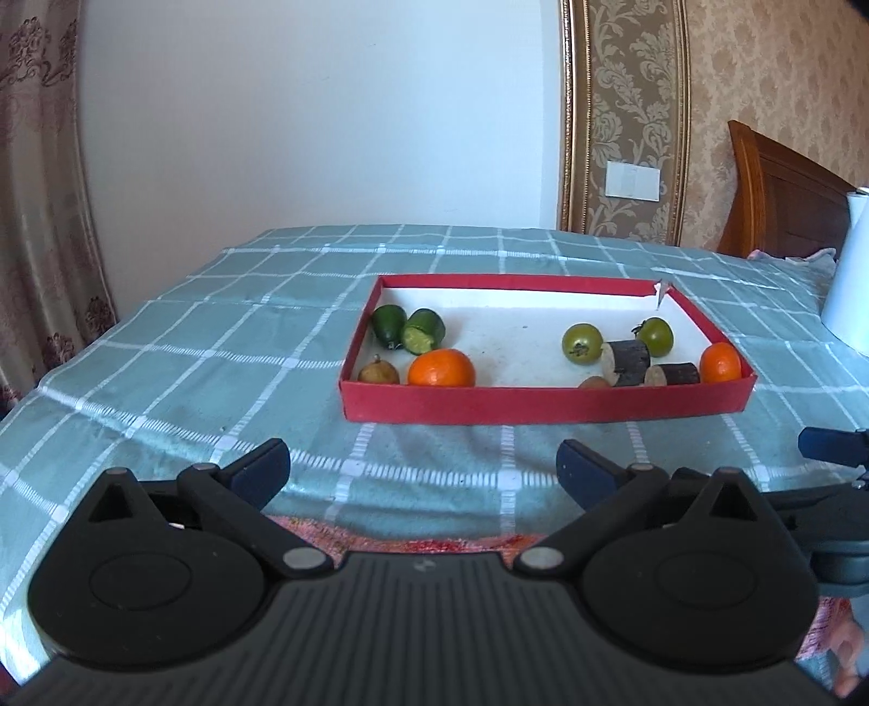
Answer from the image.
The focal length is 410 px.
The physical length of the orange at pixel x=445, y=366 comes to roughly 0.040 m.
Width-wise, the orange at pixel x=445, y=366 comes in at 0.023 m.
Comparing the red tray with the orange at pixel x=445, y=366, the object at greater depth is the red tray.
